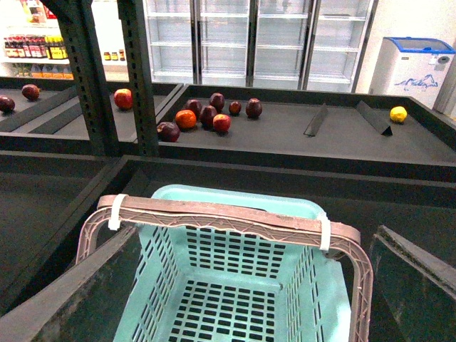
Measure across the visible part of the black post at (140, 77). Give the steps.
Physical size ≈ 5.5 cm
Endpoints: (129, 79), (150, 76)
Apparent size = √((150 - 129)² + (79 - 76)²) = 21 px
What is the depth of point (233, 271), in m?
0.56
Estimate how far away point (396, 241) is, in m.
0.09
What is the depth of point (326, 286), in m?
0.35
